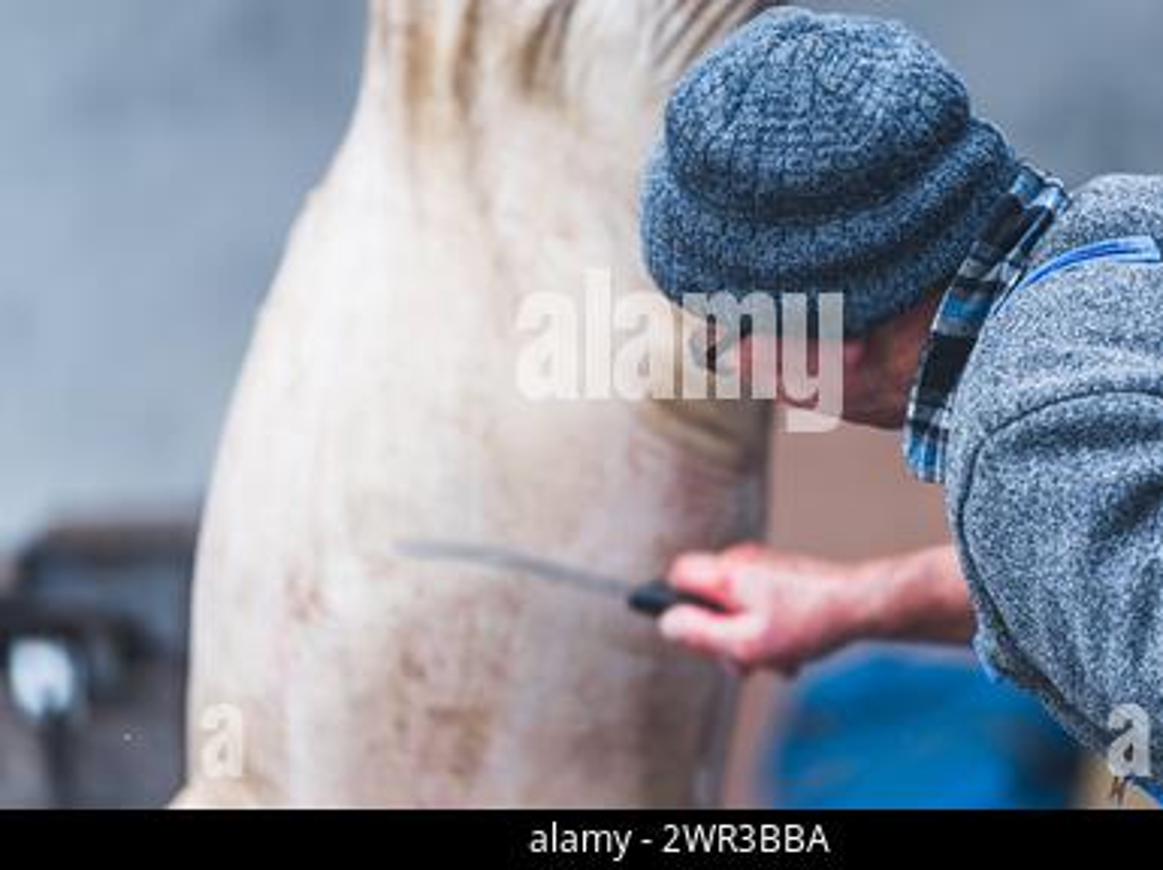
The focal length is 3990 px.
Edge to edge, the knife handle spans 0.02m.
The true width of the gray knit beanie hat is 0.21m.
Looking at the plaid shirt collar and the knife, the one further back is the knife.
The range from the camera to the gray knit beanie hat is 2.32m.
